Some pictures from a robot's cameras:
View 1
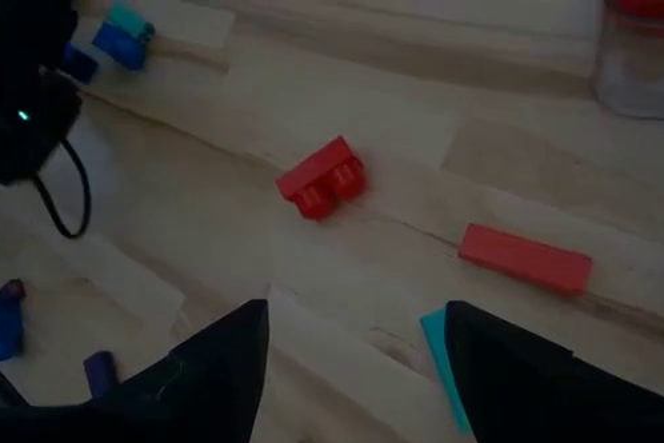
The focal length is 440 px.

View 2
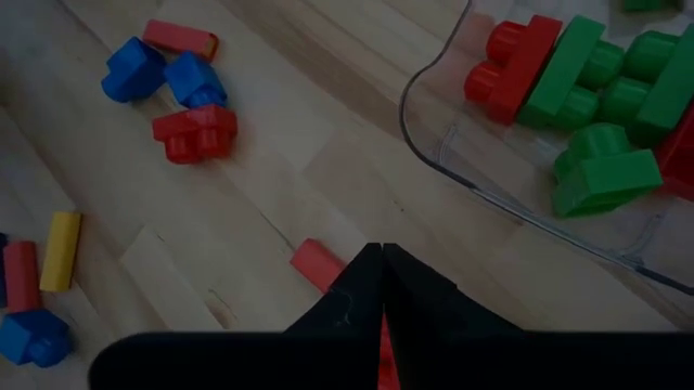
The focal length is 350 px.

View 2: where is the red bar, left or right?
left
